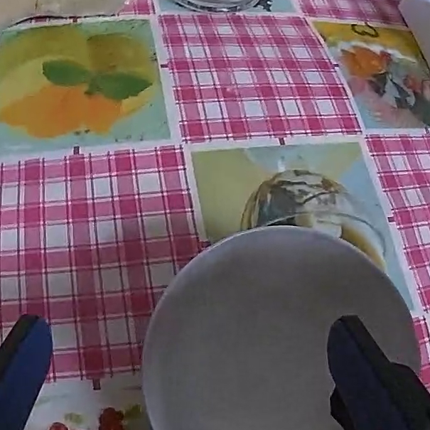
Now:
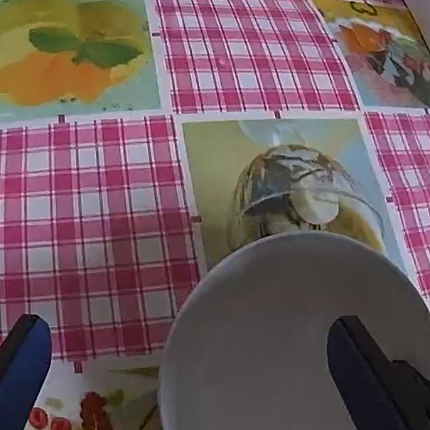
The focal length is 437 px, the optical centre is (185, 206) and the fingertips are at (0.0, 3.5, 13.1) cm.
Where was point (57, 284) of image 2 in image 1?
[75, 307]
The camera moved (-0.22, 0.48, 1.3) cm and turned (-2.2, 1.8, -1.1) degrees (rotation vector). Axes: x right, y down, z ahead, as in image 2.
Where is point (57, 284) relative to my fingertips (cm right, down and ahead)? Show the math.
In image 1: (75, 307)
Lens distortion: small
Corrected for the turn = (75, 307) rotated by (2.2, -1.8, 1.1) degrees = (59, 288)
Disparity in y = 288 - 284 = 4 px, too small to triangulate
Depth by eye ≈ 18.9 cm
Right of the camera ≈ -5.8 cm
Down from the camera ≈ 3.5 cm
From the fingertips = (right, down, depth) - fingertips = (-5.8, 3.5, 18.9) - (0.0, 3.5, 13.1) = (-5.8, 0.0, 5.8) cm
Would the fingertips close on that exact spot? no
